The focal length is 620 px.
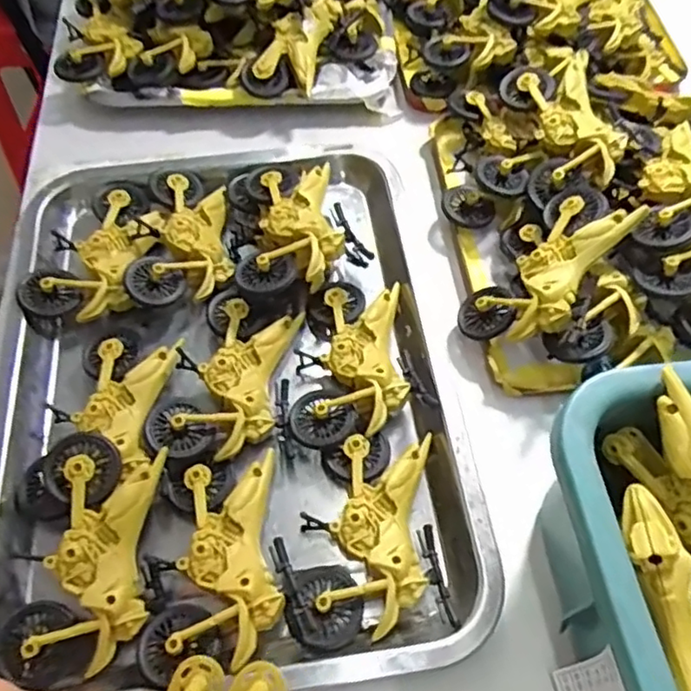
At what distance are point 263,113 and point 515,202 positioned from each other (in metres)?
0.215

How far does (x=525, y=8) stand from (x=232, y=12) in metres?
0.230

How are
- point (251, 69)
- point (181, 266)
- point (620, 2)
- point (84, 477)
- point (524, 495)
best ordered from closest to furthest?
point (84, 477), point (524, 495), point (181, 266), point (251, 69), point (620, 2)

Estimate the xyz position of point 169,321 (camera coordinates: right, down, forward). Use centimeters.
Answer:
(-11.6, -1.6, 41.1)

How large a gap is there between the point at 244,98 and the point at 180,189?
0.109 meters

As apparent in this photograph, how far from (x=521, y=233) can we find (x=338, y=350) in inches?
5.96

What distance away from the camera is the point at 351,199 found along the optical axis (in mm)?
462

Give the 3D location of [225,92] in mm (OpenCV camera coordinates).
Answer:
(-95, -200, 493)

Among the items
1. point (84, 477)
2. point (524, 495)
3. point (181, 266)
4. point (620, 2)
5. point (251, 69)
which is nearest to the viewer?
point (84, 477)

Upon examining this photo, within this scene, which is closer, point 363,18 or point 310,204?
point 310,204

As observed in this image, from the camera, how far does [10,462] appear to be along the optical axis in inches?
13.61

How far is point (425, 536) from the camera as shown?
12.77 inches

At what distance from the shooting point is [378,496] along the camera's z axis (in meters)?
0.333

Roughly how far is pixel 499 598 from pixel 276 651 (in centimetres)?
11.3

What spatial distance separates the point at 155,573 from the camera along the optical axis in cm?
31.0

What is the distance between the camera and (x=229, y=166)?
465 mm

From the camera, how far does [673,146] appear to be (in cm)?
39.8

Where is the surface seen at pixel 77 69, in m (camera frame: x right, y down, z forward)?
(-0.213, -0.219, 0.496)

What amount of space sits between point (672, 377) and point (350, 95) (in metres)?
0.346

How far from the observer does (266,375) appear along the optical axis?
370 mm

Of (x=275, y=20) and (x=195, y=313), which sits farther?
(x=275, y=20)

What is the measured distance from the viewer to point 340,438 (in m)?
0.348

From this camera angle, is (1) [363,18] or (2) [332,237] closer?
(2) [332,237]
